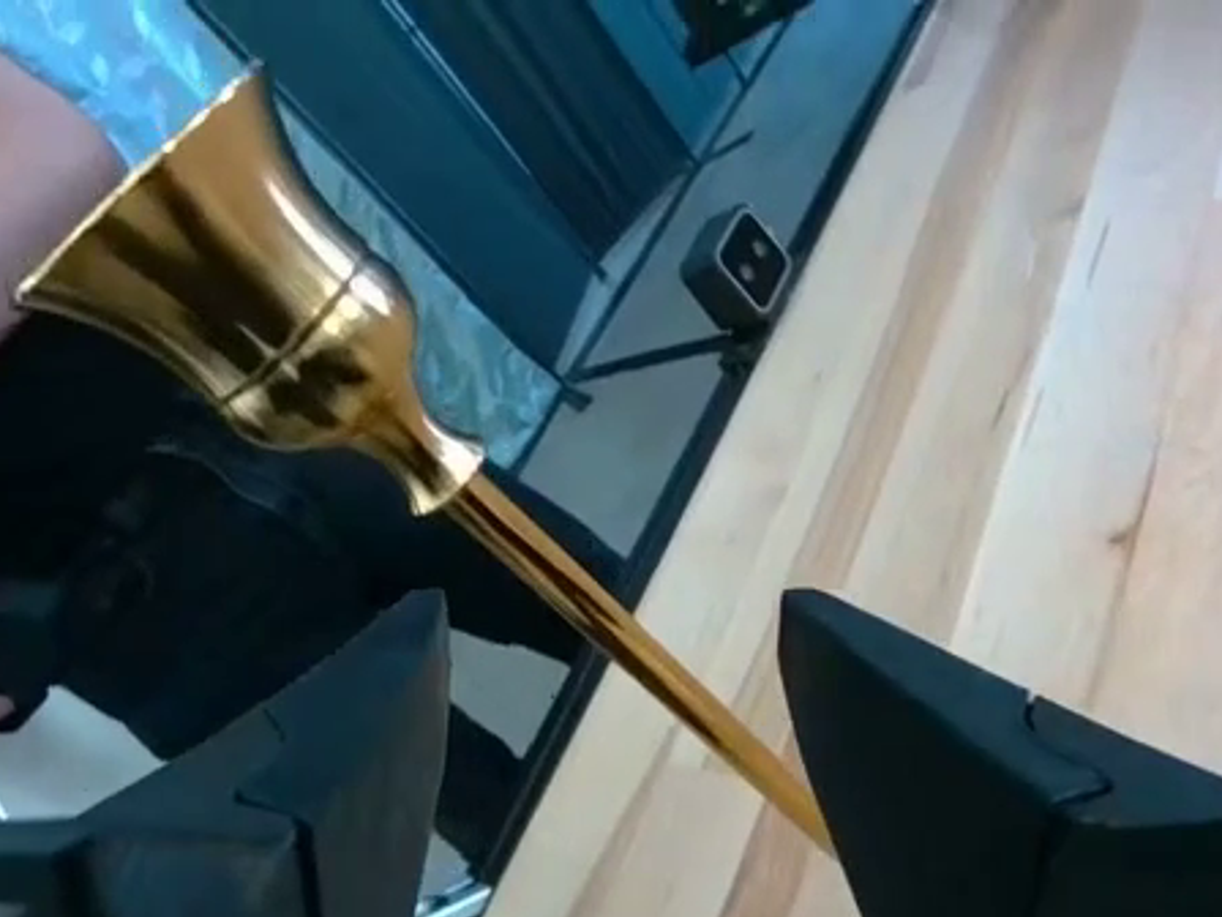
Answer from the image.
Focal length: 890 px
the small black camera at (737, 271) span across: 5.6 cm
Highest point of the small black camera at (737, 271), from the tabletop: 5.4 cm
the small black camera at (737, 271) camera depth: 44.5 cm
